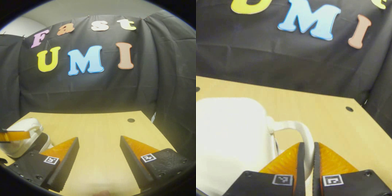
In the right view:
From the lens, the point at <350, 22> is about 64.4 centimetres away.
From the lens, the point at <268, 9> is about 56.7 centimetres away.
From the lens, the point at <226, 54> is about 72.6 centimetres away.
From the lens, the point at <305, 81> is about 91.0 centimetres away.
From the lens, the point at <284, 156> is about 11.0 centimetres away.
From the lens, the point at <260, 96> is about 60.3 centimetres away.
